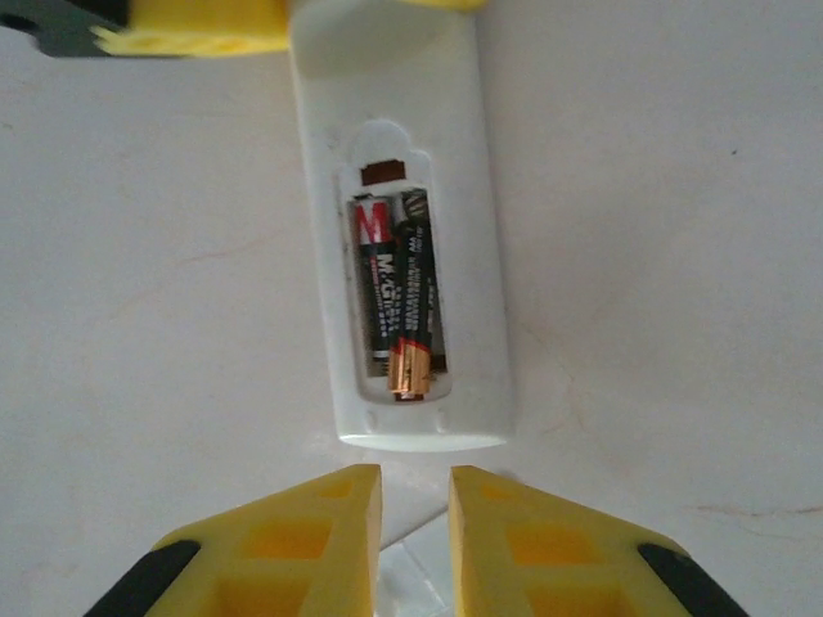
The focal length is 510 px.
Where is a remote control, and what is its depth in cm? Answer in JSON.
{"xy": [386, 91], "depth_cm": 12.4}
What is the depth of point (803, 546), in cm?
12.2
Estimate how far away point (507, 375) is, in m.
0.136
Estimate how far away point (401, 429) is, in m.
0.129
